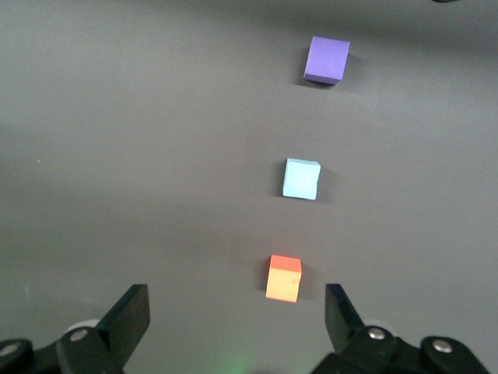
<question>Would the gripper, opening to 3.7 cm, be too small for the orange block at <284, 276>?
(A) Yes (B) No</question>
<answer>(A)</answer>
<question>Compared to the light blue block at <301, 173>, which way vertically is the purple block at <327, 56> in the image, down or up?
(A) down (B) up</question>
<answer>(B)</answer>
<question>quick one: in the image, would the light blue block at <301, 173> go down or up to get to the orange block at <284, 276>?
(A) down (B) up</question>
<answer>(A)</answer>
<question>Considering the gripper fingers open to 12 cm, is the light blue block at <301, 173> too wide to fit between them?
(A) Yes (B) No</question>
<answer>(B)</answer>
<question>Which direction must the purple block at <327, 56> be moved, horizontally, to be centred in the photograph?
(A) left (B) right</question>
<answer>(A)</answer>
